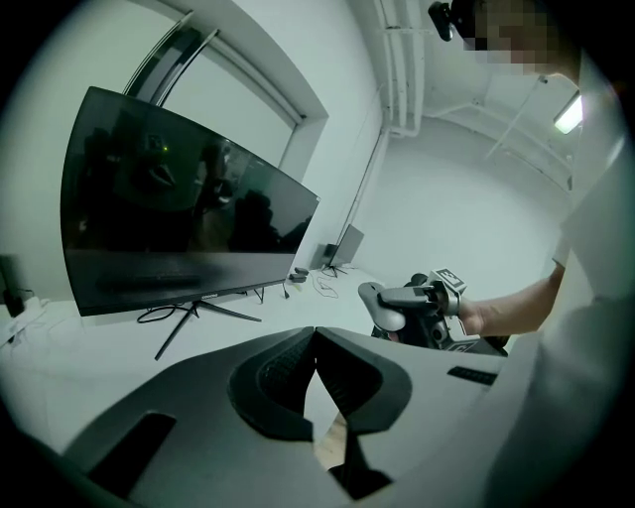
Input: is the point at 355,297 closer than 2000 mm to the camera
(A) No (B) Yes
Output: B
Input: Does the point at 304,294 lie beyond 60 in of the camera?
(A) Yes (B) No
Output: B
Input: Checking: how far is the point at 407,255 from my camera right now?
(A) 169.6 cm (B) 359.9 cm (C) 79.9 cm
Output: A
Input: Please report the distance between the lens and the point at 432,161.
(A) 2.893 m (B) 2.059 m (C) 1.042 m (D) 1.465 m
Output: D
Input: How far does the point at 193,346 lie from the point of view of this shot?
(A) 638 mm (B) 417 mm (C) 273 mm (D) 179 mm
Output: C
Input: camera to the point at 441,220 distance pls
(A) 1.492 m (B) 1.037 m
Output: A
